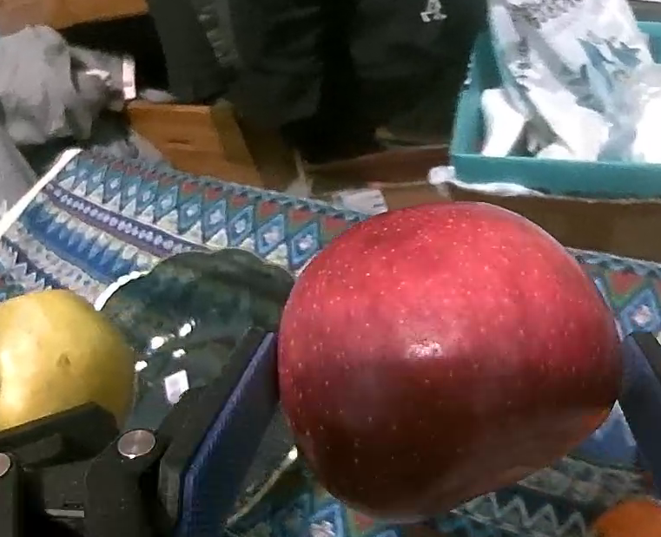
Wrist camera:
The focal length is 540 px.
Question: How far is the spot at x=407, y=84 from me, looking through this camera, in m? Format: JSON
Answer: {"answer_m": 0.690}

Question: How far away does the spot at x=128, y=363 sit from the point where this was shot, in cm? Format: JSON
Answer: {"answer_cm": 18.7}

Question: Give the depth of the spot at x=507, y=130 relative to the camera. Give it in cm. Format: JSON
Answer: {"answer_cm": 56.1}

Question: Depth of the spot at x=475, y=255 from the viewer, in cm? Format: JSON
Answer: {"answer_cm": 9.2}

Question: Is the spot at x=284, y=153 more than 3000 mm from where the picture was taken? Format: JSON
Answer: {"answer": false}

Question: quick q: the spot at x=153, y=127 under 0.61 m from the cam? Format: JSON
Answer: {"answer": false}

